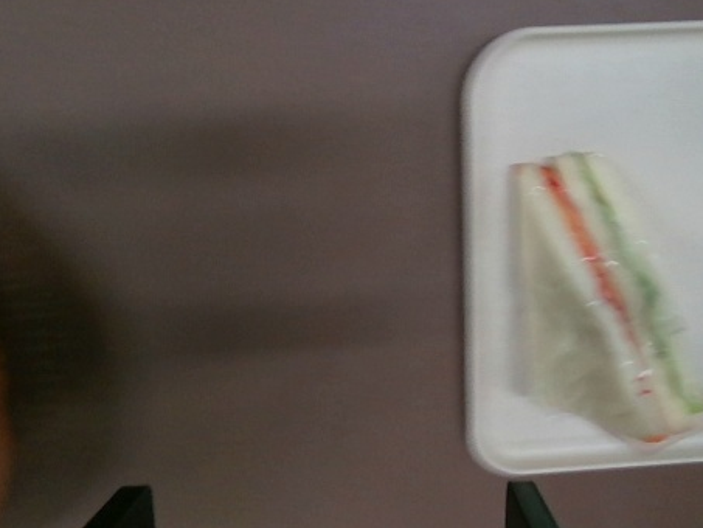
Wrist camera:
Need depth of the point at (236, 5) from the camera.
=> It's 30.4 cm away.
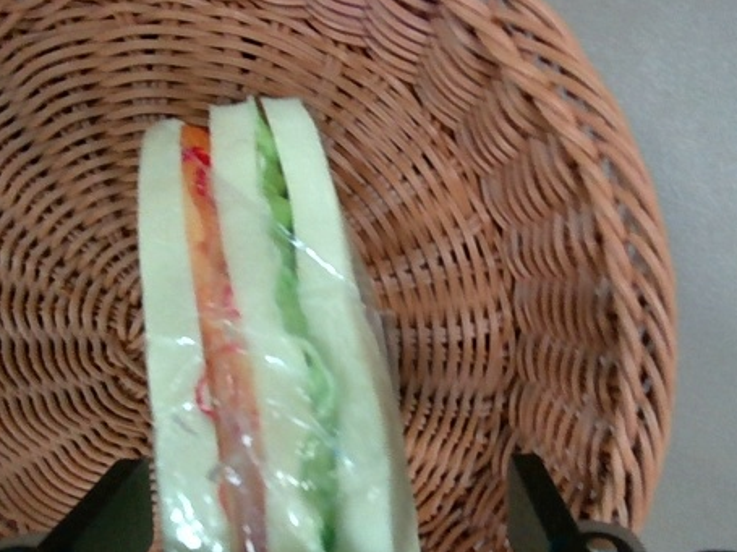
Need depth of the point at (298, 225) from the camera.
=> It's 15.5 cm away.
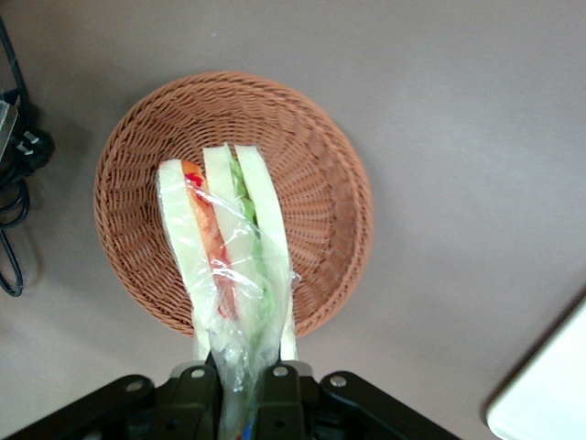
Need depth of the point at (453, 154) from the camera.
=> It's 37.4 cm away.
